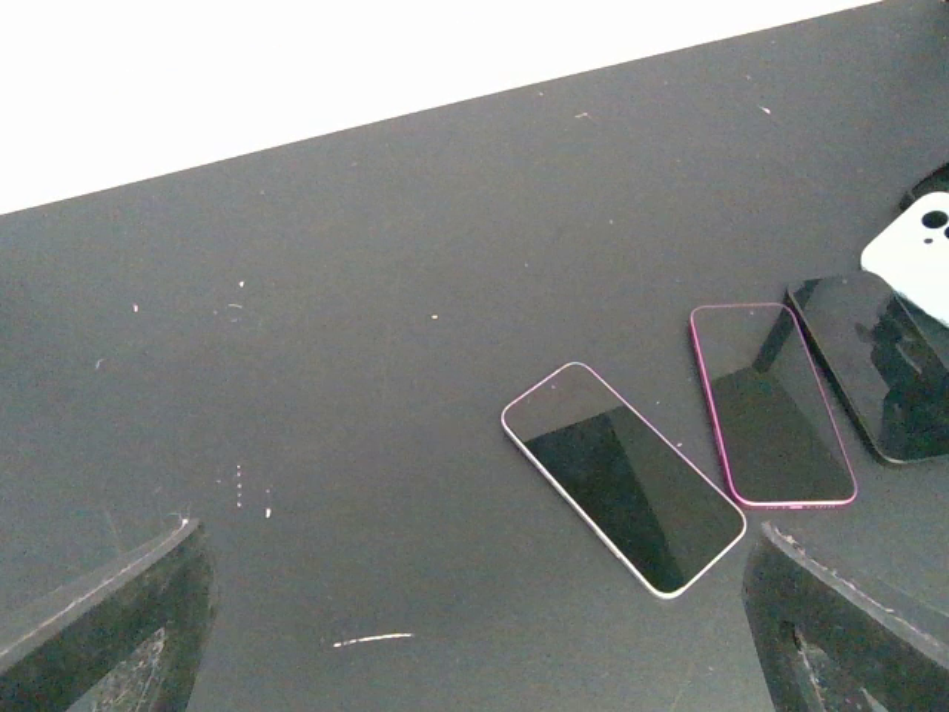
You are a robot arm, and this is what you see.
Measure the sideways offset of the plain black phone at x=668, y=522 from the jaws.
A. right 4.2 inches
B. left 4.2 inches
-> A. right 4.2 inches
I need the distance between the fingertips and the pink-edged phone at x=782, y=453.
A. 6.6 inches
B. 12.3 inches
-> B. 12.3 inches
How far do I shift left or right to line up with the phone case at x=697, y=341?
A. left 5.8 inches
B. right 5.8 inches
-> B. right 5.8 inches
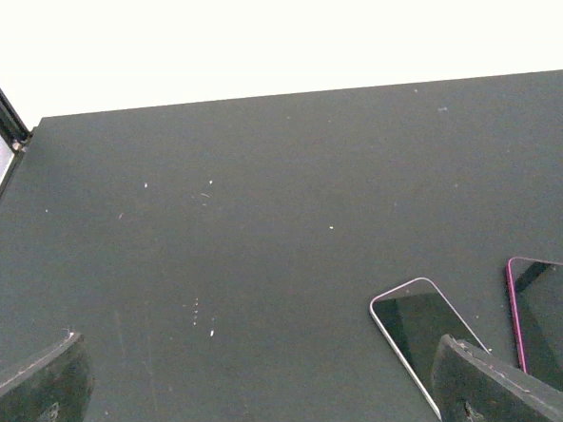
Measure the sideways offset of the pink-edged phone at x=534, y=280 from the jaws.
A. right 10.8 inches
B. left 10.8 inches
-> A. right 10.8 inches
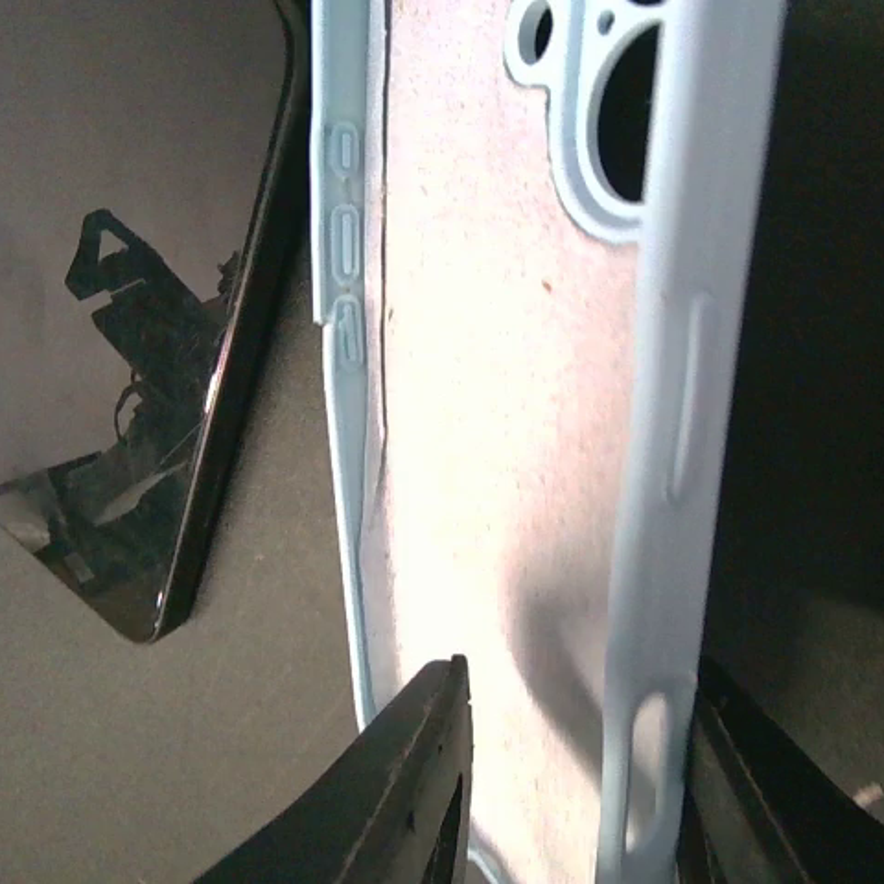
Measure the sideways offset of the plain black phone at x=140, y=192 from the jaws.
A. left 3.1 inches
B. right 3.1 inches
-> A. left 3.1 inches
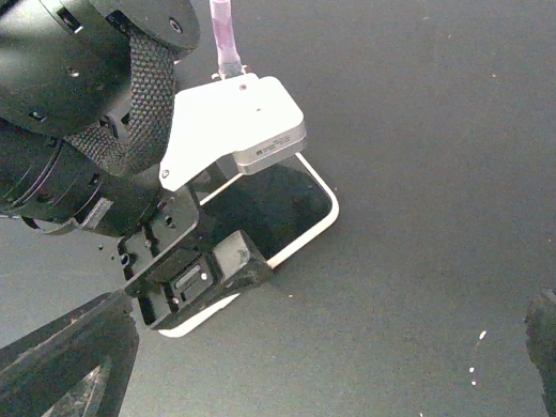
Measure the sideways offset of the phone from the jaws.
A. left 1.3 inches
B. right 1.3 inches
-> A. left 1.3 inches
